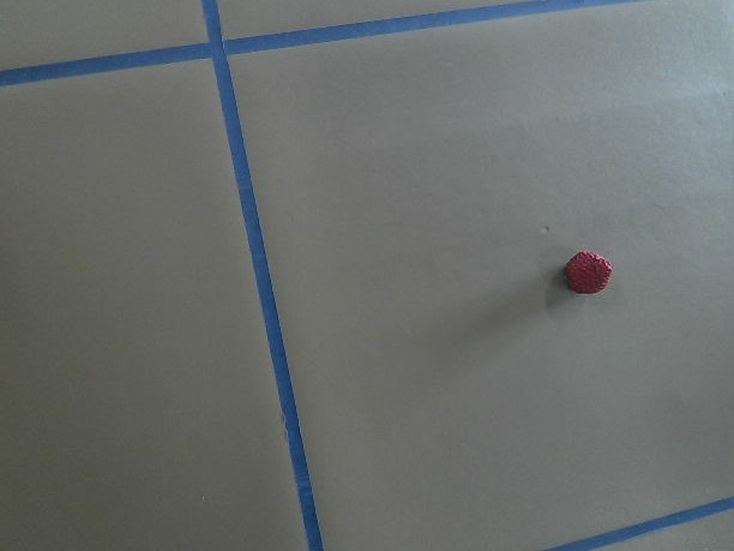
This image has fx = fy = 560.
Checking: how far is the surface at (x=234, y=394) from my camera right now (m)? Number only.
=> 0.373
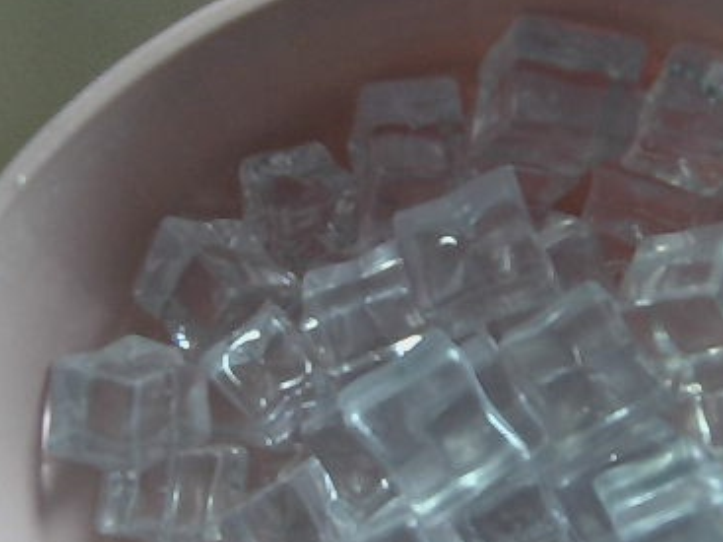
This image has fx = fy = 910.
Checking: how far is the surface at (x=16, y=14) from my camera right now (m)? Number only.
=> 0.227
